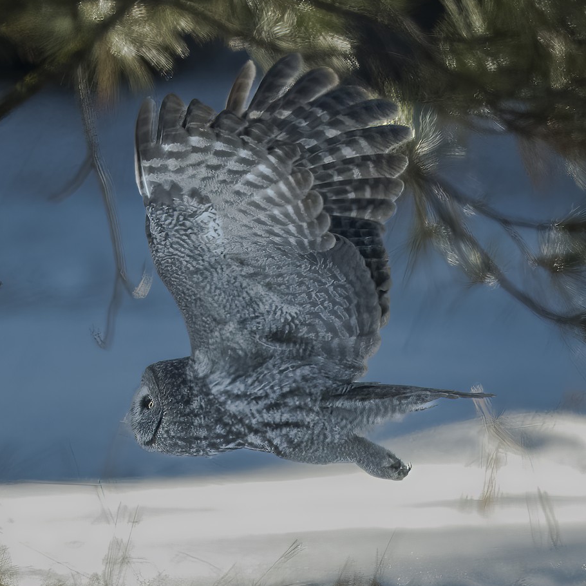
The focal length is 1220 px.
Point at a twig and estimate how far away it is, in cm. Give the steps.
Location: (106, 203)
Endpoints: (80, 67), (108, 342)
Span in the image = sqrt((108 - 80)^2 + (342 - 67)^2) = 276 px
Physical span ≈ 49.0 cm
Depth = focal length * physical span / span in the image = 1220 * 49.0 / 276 = 216.6 cm
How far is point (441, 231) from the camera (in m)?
2.17
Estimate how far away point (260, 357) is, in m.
1.70
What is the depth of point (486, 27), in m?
2.00
